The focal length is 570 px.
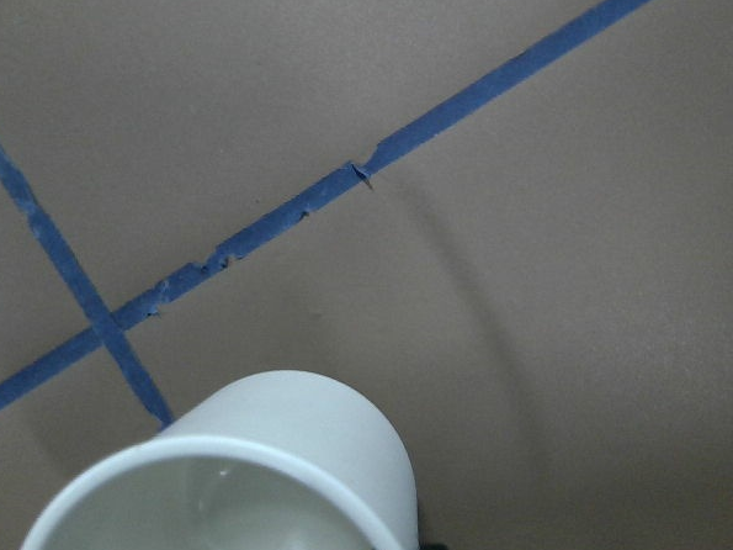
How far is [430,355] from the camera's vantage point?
0.768 feet

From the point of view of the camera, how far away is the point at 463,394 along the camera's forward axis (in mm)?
234

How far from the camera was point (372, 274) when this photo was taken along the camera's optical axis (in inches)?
9.20

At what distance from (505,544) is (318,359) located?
0.108m

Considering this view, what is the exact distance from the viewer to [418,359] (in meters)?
0.234

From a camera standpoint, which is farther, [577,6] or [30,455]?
[30,455]

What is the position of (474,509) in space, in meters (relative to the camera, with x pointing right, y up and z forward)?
(0.045, -0.097, 0.236)

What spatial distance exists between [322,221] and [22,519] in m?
0.185

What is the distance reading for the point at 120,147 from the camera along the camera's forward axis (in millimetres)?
236

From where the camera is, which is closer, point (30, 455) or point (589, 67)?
point (589, 67)

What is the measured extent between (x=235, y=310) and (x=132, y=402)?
0.060 metres

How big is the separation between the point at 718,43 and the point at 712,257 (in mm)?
83

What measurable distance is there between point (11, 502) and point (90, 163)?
0.152 metres

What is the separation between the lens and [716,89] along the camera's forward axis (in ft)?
0.730

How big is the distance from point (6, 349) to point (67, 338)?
2.8 centimetres

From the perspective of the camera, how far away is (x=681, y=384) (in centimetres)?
23.0

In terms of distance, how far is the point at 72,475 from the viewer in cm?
24.5

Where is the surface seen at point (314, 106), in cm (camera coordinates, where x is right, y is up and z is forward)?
(-2.1, 6.9, 23.1)

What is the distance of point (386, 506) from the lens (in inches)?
6.25

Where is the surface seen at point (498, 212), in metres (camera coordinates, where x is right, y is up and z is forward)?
(0.053, 0.025, 0.230)
